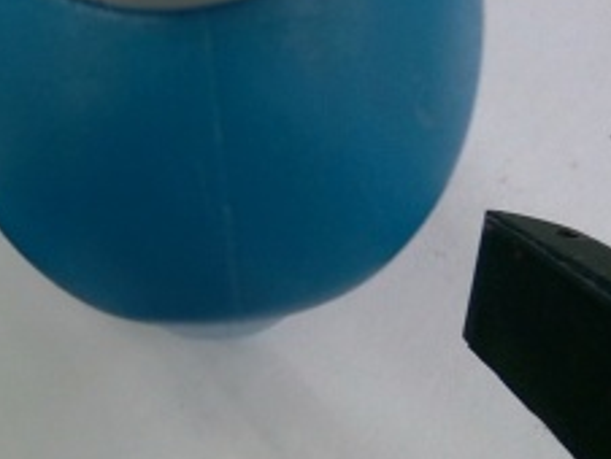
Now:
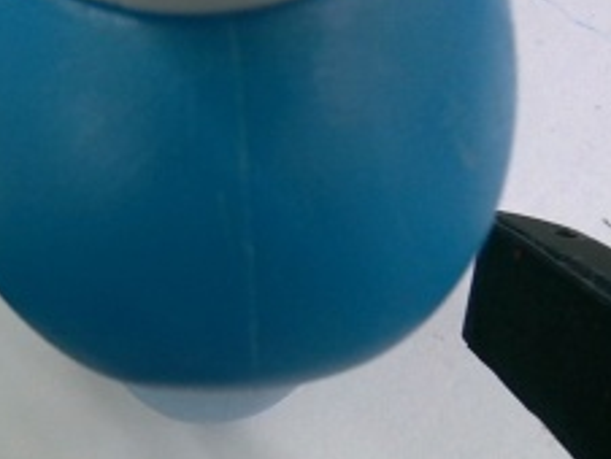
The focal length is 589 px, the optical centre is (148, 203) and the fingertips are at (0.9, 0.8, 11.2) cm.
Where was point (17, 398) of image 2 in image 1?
[41, 321]
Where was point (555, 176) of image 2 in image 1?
[564, 93]
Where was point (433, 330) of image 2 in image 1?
[434, 248]
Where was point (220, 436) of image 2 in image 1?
[232, 349]
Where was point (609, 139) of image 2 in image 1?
out of view
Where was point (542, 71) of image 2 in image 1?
out of view
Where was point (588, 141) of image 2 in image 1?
[601, 55]
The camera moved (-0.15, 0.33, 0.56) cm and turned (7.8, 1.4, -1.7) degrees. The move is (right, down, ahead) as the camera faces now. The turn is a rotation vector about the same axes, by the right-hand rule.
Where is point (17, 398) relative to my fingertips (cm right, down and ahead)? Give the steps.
Same point in image 1: (41, 321)
Lens distortion: small
Without the rotation = (41, 321) rotated by (-7.8, -1.4, 1.7) degrees = (17, 404)
Disparity in y = 404 - 398 = 6 px, too small to triangulate
Estimated depth ≈ 19.3 cm
Right of the camera = (x - centre x) · depth / focal length = (17 - 148) · 19.3 / 589 = -4.3 cm
Down from the camera = (y - centre y) · depth / focal length = (398 - 203) · 19.3 / 589 = 6.4 cm
Offset = (right, down, depth) - fingertips = (-4.3, 6.4, 19.3) - (0.9, 0.8, 11.2) = (-5.2, 5.6, 8.1) cm
If I closed now, would that point be between the fingertips? no
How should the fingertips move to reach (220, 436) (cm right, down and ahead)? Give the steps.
Same point in image 1: (232, 349)
Lens distortion: small
Without the rotation = (232, 349) rotated by (-7.8, -1.4, 1.7) degrees = (215, 439)
Disparity in x = 215 - 220 = -5 px, too small to triangulate
Estimated depth ≈ 18.4 cm
Right of the camera = (x - centre x) · depth / focal length = (220 - 148) · 18.4 / 589 = 2.2 cm
Down from the camera = (y - centre y) · depth / focal length = (436 - 203) · 18.4 / 589 = 7.3 cm
Offset = (right, down, depth) - fingertips = (2.2, 7.3, 18.4) - (0.9, 0.8, 11.2) = (1.3, 6.5, 7.2) cm
If I closed now, would that point be between the fingertips? no
